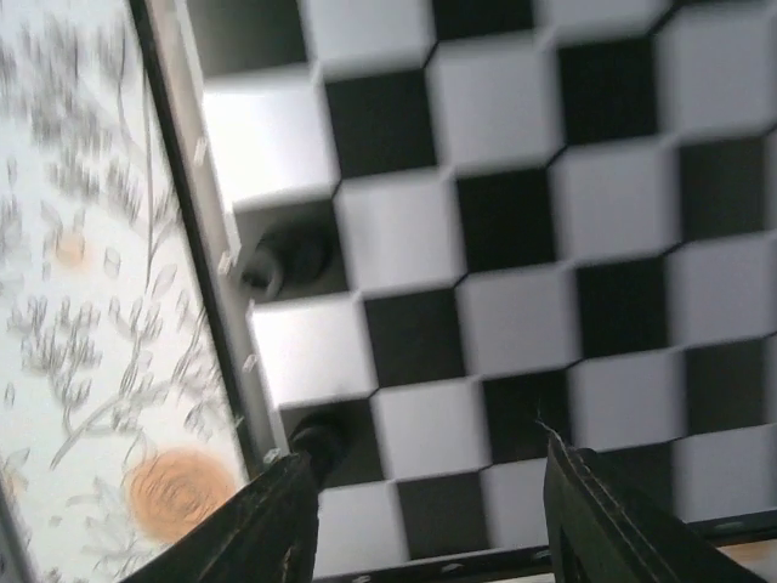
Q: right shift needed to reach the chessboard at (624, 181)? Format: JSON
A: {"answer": true}
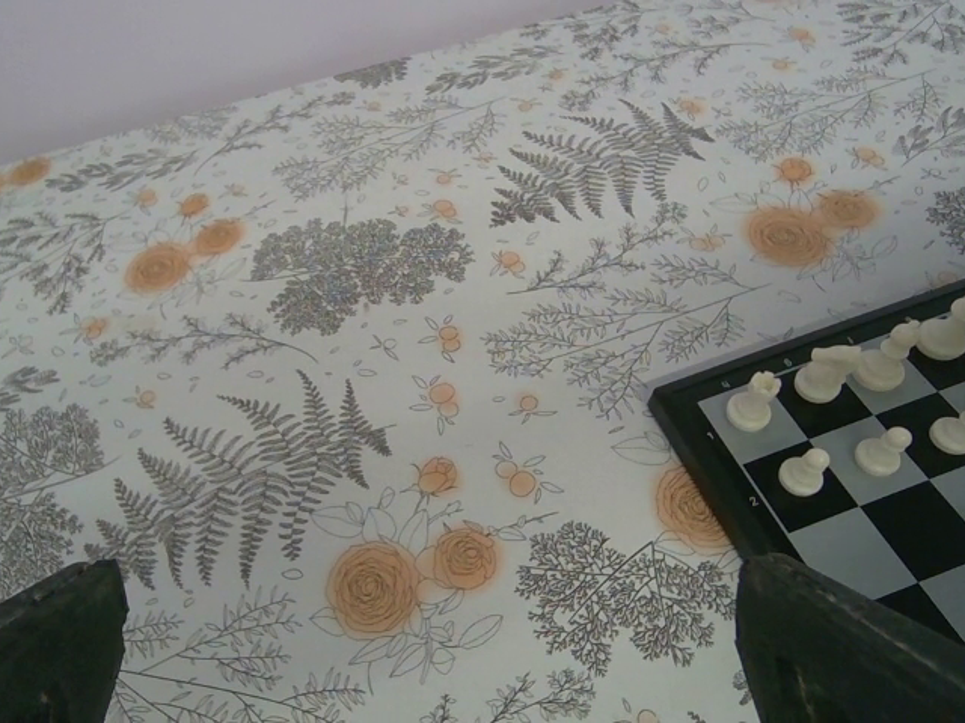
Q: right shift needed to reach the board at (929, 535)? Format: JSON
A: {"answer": true}
